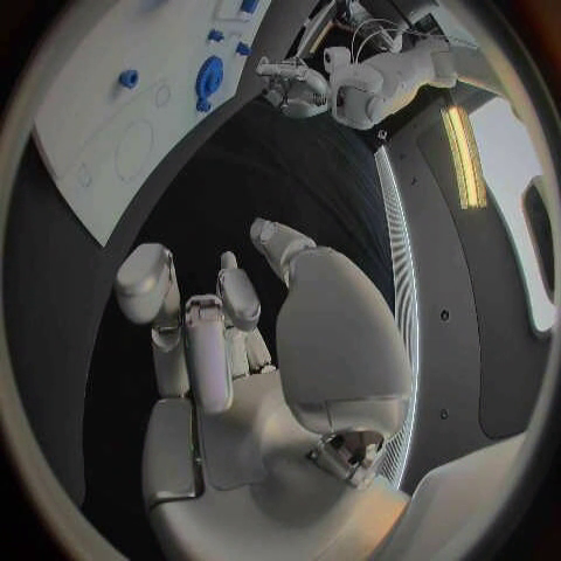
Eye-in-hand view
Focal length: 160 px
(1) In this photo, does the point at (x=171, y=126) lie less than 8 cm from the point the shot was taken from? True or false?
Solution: false
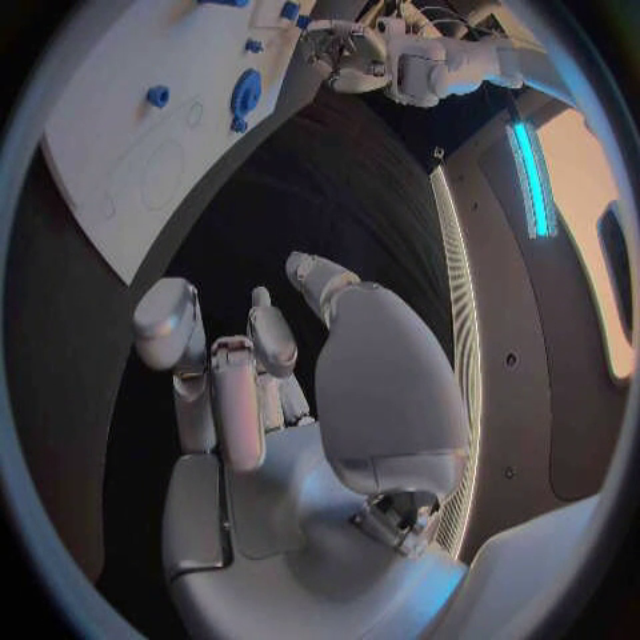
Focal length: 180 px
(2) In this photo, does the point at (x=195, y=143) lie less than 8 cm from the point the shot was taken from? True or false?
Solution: false
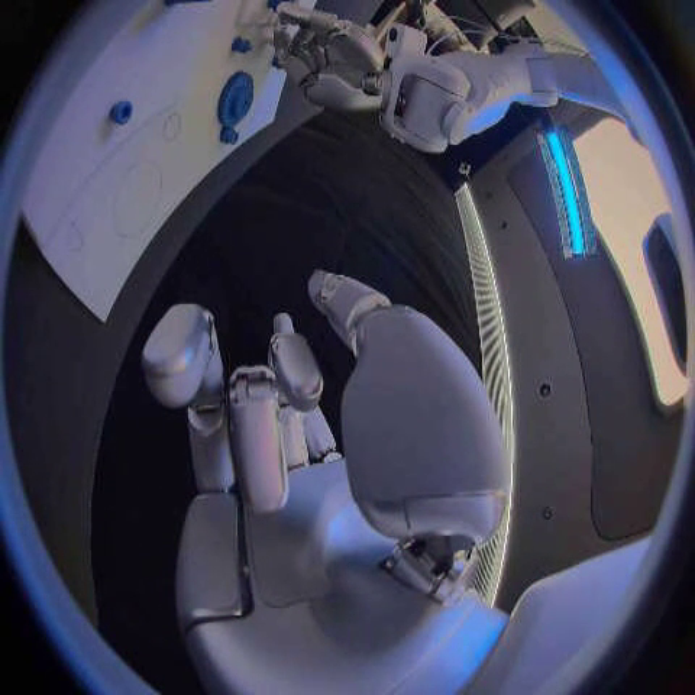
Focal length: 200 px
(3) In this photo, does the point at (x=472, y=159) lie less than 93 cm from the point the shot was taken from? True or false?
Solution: false
